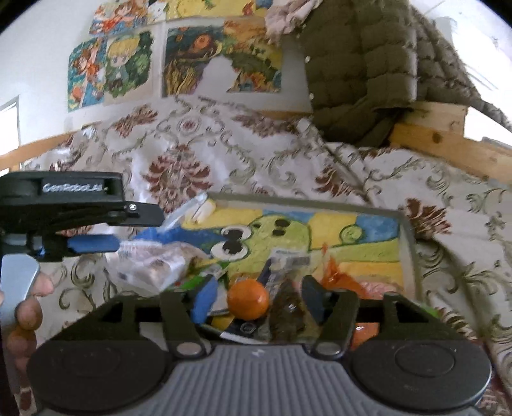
Q1. Quick check: width of the small orange ball? Answer in cm. Reply in plain English.
A1. The width of the small orange ball is 3.5 centimeters.

Q2. What's the distance to the small orange ball from the camera position? Answer in cm. Reply in plain English.
A2. The small orange ball lies at roughly 18.8 centimeters from the camera.

